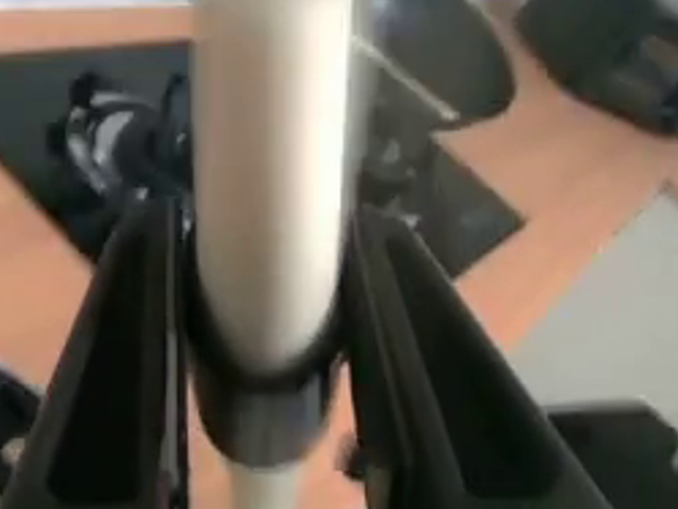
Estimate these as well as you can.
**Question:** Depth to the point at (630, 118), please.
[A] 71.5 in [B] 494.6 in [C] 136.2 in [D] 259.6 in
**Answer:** A

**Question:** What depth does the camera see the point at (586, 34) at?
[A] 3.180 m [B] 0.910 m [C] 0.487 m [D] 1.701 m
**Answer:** D

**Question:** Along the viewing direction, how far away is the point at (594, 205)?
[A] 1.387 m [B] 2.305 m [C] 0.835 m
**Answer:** A

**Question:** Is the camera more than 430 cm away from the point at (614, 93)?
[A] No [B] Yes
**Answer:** A

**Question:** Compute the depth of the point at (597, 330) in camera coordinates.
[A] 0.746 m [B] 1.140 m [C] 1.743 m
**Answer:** C

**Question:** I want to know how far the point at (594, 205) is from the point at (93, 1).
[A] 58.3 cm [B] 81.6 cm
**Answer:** B

